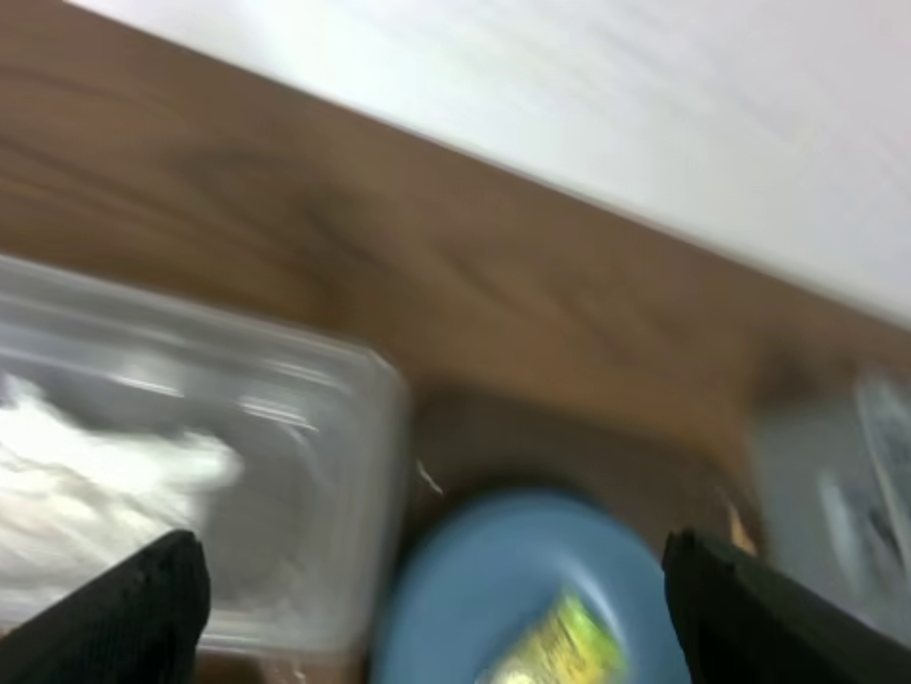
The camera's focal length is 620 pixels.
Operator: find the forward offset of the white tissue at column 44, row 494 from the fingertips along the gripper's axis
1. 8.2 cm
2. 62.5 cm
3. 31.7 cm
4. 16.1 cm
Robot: 4. 16.1 cm
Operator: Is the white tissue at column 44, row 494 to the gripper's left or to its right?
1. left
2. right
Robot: 1. left
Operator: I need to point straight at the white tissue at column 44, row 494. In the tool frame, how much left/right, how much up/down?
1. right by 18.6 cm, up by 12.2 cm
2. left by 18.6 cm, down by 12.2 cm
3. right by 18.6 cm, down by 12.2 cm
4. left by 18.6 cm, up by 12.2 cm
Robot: 2. left by 18.6 cm, down by 12.2 cm
